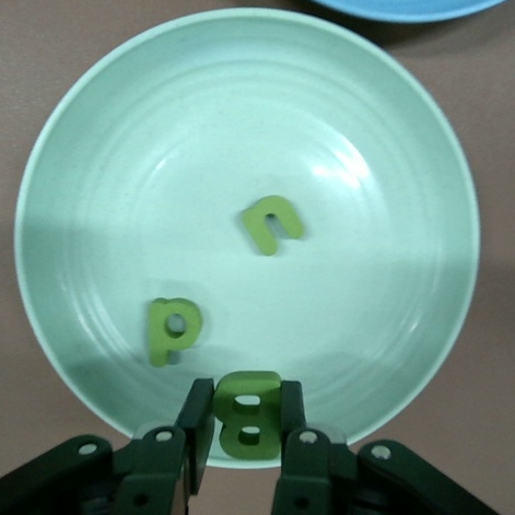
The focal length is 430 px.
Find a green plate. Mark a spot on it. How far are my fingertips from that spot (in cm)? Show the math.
Where the fingertips would meet: pixel (246, 417), depth ≈ 16.4 cm
Green plate: pixel (61, 187), depth ≈ 18.0 cm
Ahead = object depth − fingertip depth = 18.0 − 16.4 = 1.6 cm
Right of the fingertips ≈ -8.0 cm
Down from the fingertips ≈ -9.2 cm
Straight-line distance = √(ahead² + right² + down²) = √(1.6² + (-8.0)² + (-9.2)²) = 12.3 cm
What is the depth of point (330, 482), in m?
0.093
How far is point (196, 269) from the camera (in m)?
0.202
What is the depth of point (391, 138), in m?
0.193
